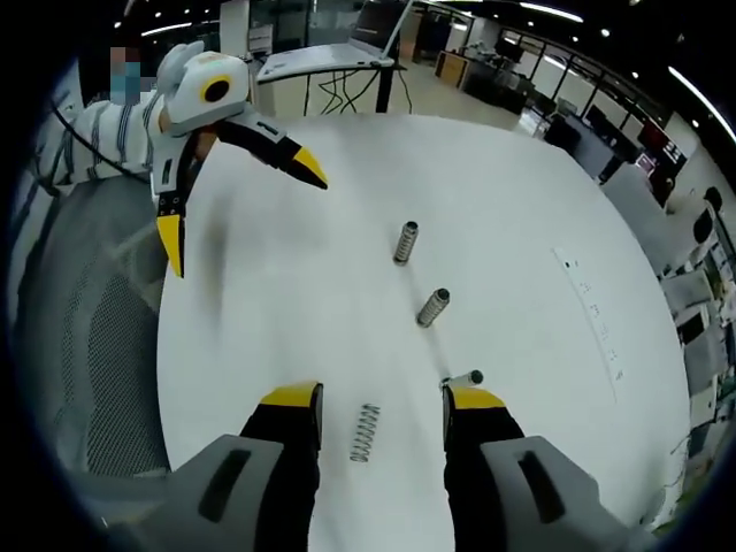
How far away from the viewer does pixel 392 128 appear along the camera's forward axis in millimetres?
450

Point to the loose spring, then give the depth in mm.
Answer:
(366, 432), 178 mm

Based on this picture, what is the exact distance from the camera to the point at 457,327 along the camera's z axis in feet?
0.787

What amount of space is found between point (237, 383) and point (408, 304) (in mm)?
186

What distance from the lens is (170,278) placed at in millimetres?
220

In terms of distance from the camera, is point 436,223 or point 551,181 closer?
point 436,223

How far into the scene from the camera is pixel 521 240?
12.73 inches

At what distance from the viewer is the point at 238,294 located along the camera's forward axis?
225 mm

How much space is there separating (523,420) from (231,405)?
28.9 centimetres

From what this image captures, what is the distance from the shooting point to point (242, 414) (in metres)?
0.168

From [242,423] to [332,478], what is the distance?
93mm

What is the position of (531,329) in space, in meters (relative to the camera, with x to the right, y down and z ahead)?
(0.186, 0.059, 0.249)

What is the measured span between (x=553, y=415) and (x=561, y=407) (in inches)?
0.69

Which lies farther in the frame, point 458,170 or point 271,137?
point 458,170

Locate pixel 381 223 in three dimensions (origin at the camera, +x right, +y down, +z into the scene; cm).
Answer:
(0.4, -7.1, 29.8)

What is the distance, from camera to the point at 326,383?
196 mm

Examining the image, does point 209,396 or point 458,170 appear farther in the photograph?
point 458,170

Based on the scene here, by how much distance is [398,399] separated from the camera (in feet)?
0.646
